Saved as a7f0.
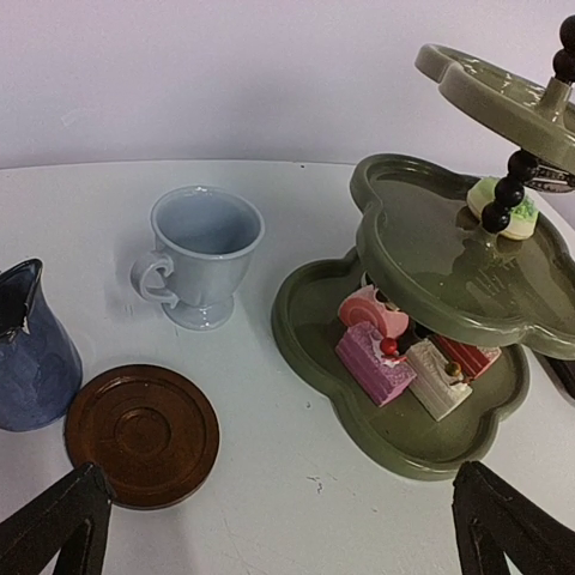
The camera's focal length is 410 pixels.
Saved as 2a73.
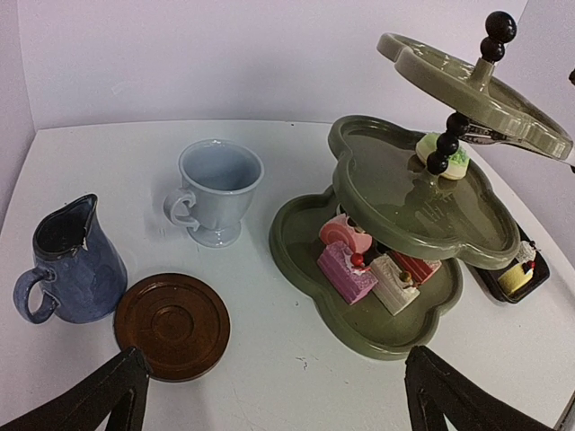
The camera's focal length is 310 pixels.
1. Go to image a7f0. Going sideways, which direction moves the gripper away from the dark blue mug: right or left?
right
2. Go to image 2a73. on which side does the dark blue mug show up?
left
